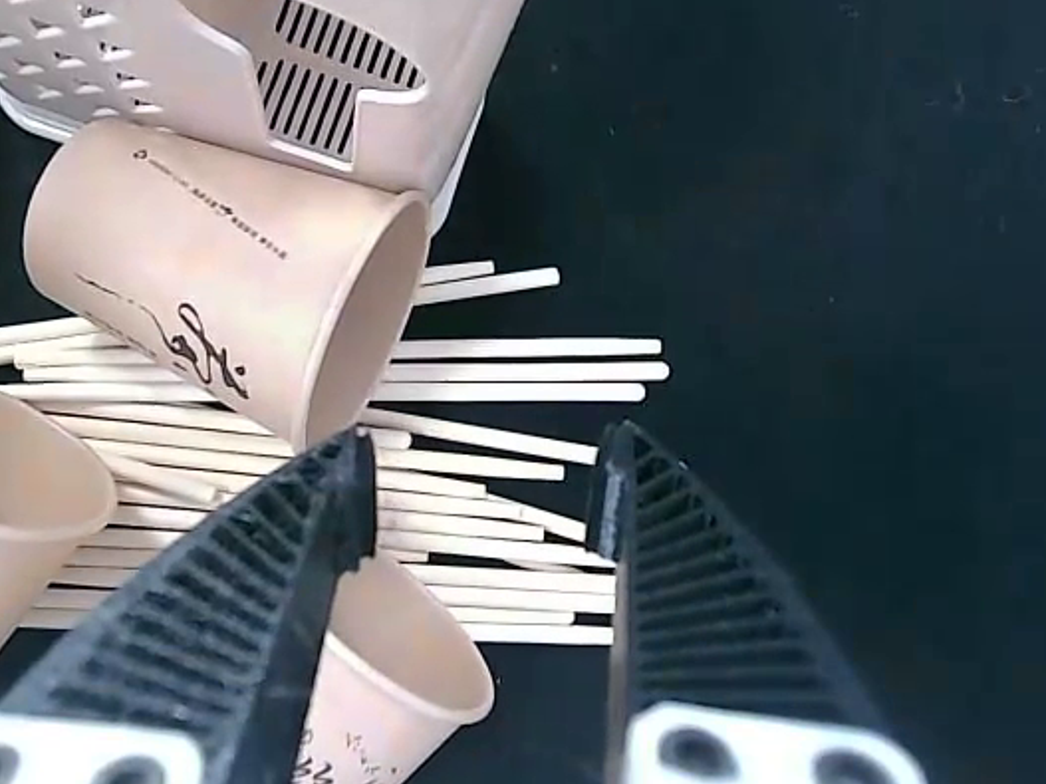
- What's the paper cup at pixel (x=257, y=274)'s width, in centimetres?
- 5.6cm
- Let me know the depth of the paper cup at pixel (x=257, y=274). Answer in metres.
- 0.204m
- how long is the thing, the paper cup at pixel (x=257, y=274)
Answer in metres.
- 0.102m
